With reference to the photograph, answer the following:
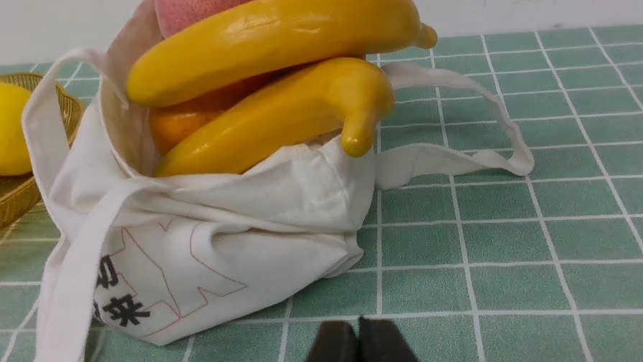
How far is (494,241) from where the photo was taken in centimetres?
35.9

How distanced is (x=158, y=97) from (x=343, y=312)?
150 millimetres

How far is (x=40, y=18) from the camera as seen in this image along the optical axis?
1.951 feet

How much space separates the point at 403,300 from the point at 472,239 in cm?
6.2

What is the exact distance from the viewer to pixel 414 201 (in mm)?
393

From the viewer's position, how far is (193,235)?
0.29m

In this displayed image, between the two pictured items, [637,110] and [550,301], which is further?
[637,110]

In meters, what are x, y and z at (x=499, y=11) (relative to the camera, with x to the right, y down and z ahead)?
(0.159, -0.152, 0.586)

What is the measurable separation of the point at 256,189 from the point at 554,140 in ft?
0.76

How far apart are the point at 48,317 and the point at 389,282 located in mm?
164

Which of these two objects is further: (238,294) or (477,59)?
(477,59)

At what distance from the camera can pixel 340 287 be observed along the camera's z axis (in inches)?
13.31

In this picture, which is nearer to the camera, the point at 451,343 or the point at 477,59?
the point at 451,343

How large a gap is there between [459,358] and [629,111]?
264 millimetres

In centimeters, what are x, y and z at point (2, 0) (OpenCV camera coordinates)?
(-28.3, -16.0, 58.3)

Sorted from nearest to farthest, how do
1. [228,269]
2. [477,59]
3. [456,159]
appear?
[228,269] → [456,159] → [477,59]

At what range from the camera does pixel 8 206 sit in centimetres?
40.2

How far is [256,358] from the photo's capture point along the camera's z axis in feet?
1.00

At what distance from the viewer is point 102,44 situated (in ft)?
2.00

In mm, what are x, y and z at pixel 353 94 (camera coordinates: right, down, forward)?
(15, -40, 306)

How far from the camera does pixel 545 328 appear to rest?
0.30 meters

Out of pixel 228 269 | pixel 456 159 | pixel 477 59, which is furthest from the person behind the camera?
pixel 477 59

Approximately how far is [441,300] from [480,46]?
31.0 centimetres
